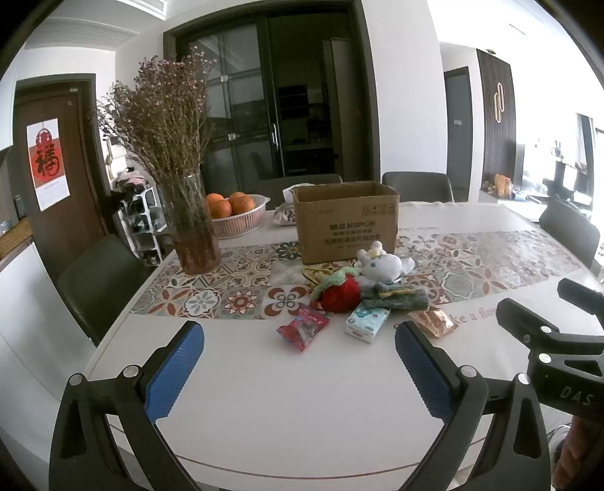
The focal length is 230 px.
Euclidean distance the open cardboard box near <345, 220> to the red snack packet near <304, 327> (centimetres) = 24.6
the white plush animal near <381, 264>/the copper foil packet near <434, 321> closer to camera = copper foil packet
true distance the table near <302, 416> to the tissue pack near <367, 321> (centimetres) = 17.1
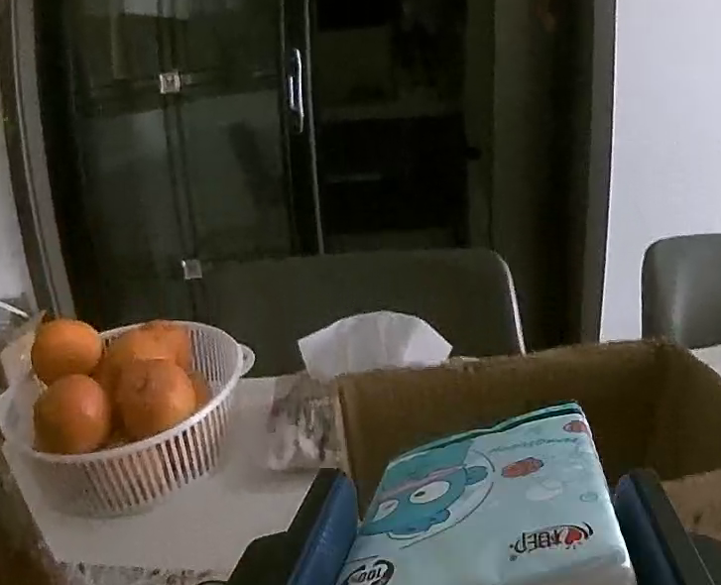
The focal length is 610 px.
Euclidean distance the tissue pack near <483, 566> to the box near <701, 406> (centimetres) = 32.6
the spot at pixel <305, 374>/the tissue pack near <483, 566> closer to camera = tissue pack near <483, 566>
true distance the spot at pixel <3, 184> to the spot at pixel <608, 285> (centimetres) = 167.3
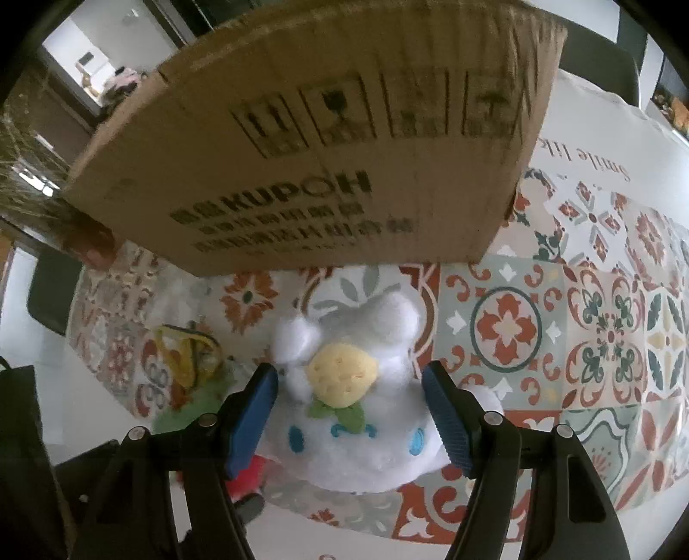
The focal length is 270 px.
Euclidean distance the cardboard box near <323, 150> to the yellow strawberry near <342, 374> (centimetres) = 8.0
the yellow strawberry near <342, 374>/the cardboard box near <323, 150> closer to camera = cardboard box
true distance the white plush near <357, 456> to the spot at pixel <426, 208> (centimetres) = 10.6
